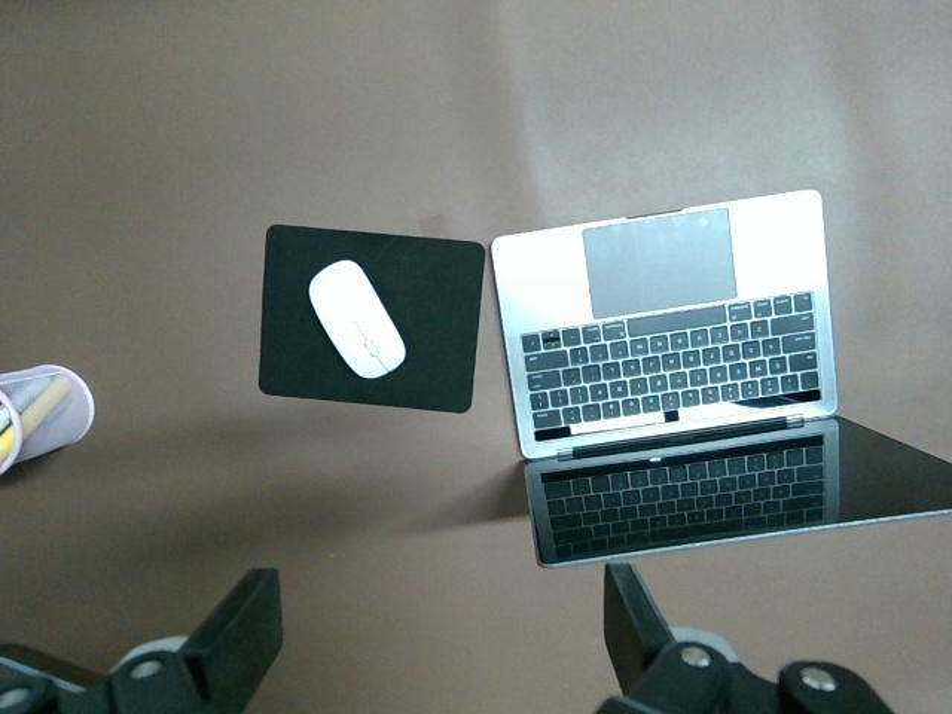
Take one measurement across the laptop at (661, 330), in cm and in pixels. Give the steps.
True size: about 30.3 cm
Edge pixels: (506, 354), (829, 305)
Size in the image = sqrt((829 - 506)^2 + (354 - 305)^2) = 327 px
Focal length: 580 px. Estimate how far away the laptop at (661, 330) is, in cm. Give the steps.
Depth = focal length * true size / size in the image = 580 * 30.3 / 327 = 53.7 cm
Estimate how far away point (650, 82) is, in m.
0.518
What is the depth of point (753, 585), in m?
0.569
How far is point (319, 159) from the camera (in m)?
0.531
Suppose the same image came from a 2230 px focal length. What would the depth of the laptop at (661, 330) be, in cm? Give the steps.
Depth = focal length * true size / size in the image = 2230 * 30.3 / 327 = 206.6 cm
